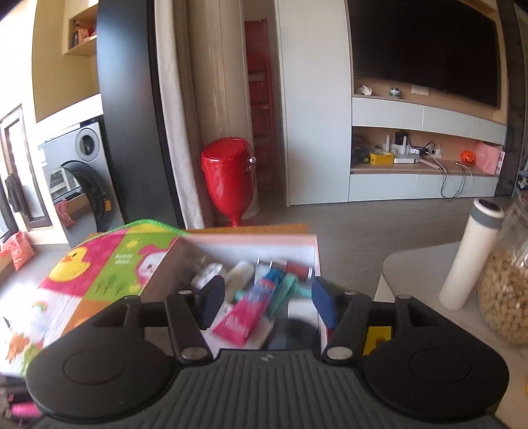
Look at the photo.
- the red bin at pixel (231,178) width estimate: 252 millimeters
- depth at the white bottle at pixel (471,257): 325 millimeters
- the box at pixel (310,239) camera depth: 318 millimeters
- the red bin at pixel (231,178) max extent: 417 millimeters
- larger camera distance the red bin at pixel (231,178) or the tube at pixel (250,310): the red bin
